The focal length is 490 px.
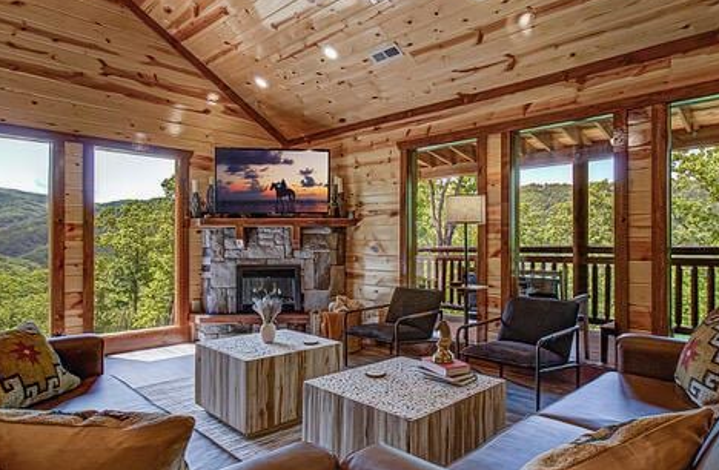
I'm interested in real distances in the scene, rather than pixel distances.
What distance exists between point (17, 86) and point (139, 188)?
4.57ft

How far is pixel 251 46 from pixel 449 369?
4004 mm

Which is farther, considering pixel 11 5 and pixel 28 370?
pixel 11 5

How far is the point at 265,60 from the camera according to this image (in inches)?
208

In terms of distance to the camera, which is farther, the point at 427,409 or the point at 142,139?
the point at 142,139

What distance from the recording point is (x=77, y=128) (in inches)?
202

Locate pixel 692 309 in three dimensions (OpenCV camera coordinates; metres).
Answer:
(2.91, 0.65, 4.18)

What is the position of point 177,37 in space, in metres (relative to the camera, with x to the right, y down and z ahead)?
(-1.98, -2.15, 5.56)

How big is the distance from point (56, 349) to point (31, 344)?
0.26 m

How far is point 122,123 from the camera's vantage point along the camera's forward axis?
5395 mm

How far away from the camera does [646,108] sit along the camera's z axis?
3748 millimetres

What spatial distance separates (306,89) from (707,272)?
14.0 feet

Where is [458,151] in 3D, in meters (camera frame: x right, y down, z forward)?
(1.04, -0.87, 5.15)

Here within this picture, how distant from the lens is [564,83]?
4134 mm

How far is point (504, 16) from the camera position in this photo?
376 centimetres

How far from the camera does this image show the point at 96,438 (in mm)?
1062

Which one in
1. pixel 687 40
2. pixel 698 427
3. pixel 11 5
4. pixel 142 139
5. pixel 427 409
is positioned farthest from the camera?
pixel 142 139

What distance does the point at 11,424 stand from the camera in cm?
109

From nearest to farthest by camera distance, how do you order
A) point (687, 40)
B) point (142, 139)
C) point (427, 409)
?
point (427, 409) < point (687, 40) < point (142, 139)

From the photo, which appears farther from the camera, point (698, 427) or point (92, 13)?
point (92, 13)

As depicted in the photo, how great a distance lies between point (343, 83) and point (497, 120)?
1.66m

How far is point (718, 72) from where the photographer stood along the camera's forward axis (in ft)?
11.2

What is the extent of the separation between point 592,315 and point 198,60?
516cm
